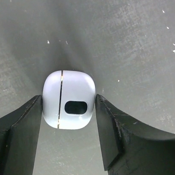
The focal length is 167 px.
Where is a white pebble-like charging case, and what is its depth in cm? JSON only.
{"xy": [73, 91], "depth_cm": 13.5}
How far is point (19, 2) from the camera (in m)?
0.132
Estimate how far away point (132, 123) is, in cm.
8.6
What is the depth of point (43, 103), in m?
0.143
